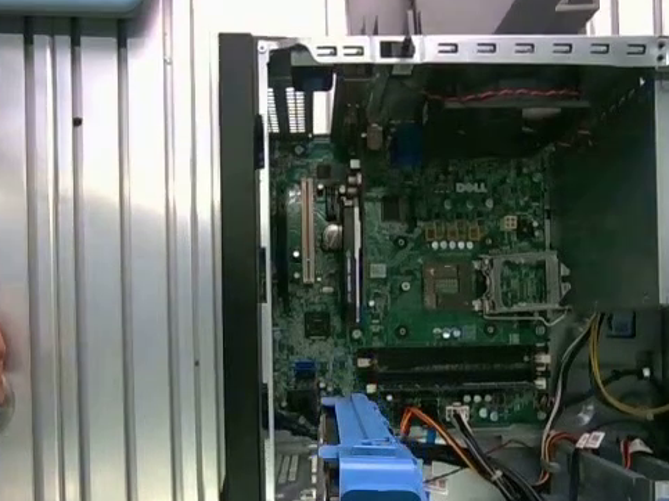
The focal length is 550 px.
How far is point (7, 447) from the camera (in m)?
0.470
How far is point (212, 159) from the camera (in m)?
0.480
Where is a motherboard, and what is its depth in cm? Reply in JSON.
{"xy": [418, 273], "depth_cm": 46.4}
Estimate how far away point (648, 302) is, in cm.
33.7
